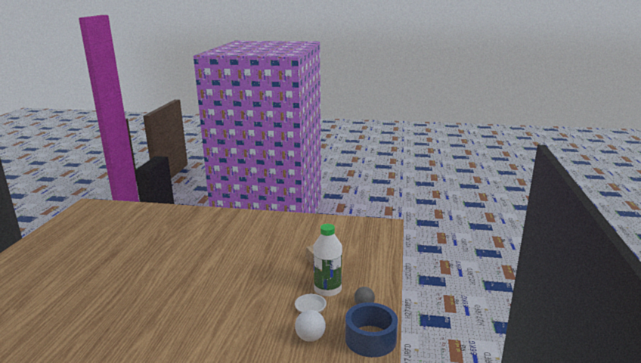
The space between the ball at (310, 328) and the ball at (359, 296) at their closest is 9.7 cm.
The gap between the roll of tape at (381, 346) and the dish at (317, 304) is 6.9 cm.
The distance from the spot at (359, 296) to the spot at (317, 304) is 9.1 cm.
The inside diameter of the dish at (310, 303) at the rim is 6.0 cm.
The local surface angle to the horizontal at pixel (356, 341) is 90 degrees.
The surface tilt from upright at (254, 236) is 90 degrees.
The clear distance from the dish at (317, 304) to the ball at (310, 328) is 3.3 cm.
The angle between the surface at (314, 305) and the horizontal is 0 degrees.
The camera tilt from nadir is 68 degrees.
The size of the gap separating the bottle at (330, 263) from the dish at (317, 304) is 1.7 cm.
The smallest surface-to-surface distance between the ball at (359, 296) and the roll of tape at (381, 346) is 3.3 cm.
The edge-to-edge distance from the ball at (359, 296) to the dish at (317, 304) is 5.8 cm.
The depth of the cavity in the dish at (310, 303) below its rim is 0.9 cm.
